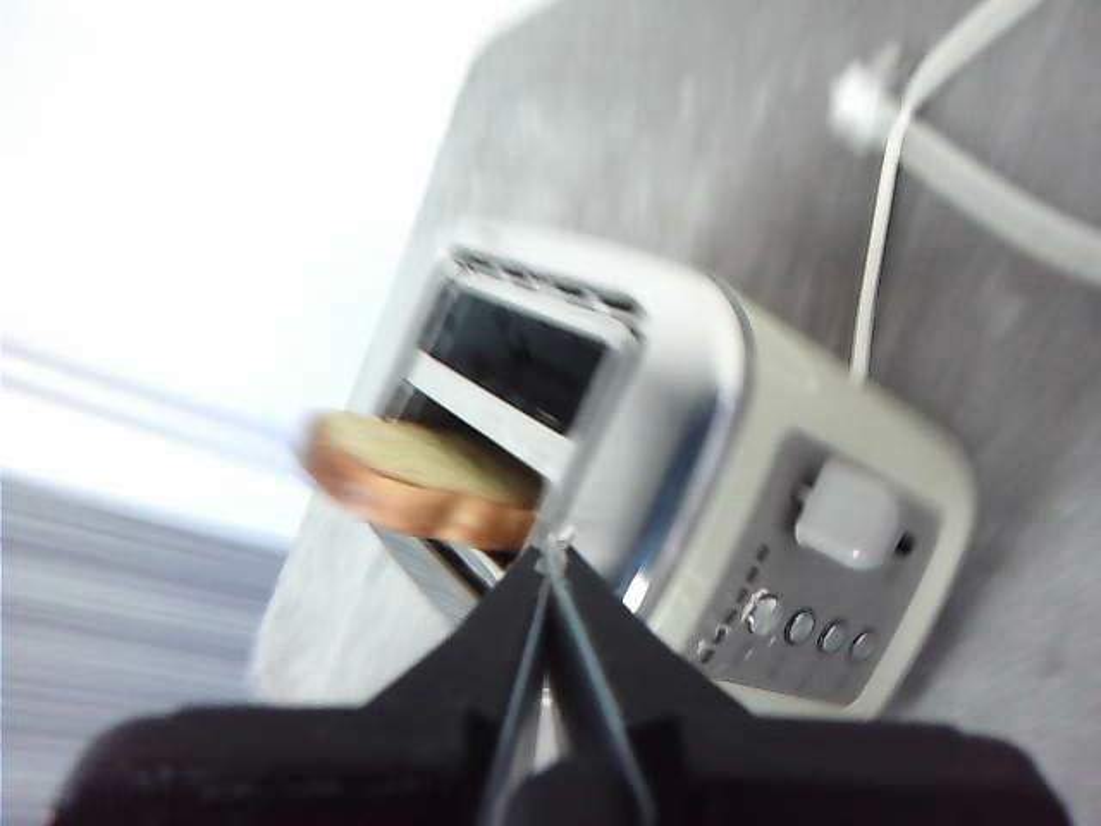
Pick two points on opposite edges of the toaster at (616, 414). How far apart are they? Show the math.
True size: about 27.3 cm
Edge pixels: (423, 283), (930, 627)
Size in pixels = sqrt((930 - 423)^2 + (627 - 283)^2) = 613 px
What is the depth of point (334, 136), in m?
0.908
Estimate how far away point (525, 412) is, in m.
0.301
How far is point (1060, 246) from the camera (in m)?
0.337
